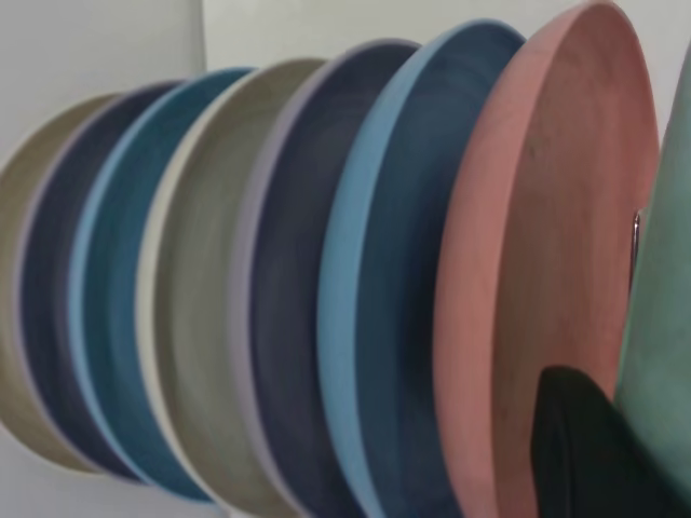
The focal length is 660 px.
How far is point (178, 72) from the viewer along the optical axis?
51.9 cm

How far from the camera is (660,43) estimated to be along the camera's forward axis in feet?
1.135

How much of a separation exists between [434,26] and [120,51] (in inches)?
10.31

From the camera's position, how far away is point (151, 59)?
52.4cm

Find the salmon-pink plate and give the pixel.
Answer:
[551, 248]

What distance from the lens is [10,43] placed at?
512 mm

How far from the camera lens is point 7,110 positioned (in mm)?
506

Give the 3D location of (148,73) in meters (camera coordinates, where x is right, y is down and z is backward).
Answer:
(-0.162, -0.153, -0.527)

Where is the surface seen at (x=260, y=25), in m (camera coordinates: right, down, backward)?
(-0.065, -0.172, -0.474)

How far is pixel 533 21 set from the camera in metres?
0.382

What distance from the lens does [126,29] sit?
52.2 centimetres

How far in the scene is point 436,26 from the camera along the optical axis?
0.405 m

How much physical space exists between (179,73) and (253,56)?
0.074 m

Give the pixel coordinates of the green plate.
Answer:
[664, 356]

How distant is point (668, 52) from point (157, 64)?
0.367 m
